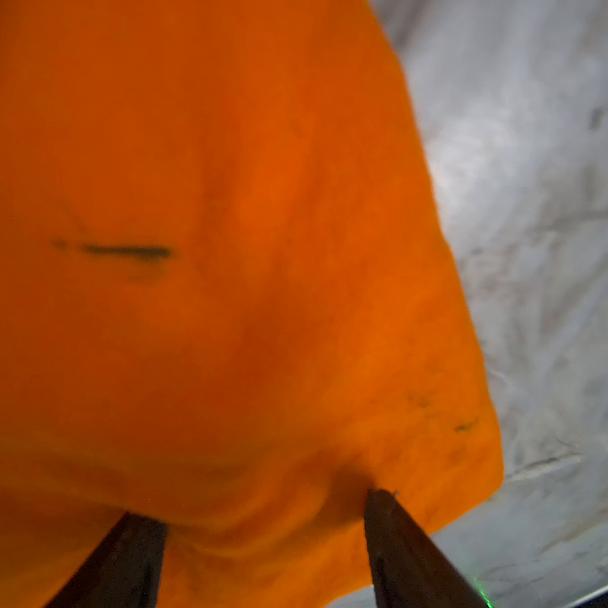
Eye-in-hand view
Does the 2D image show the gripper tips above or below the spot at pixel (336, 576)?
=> Above.
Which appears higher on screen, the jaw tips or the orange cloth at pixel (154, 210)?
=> The orange cloth at pixel (154, 210).
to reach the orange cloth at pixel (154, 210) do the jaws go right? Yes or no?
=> No.
